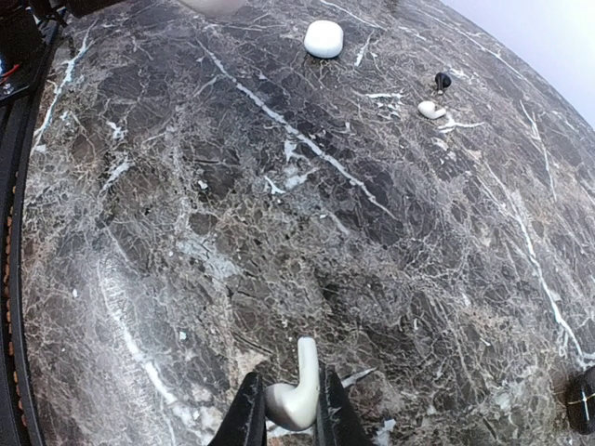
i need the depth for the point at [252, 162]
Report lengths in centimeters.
21
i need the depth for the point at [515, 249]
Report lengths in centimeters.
19
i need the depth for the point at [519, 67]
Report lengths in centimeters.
38
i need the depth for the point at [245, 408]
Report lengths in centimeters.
7
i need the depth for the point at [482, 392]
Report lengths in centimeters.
14
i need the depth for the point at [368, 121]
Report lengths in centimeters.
25
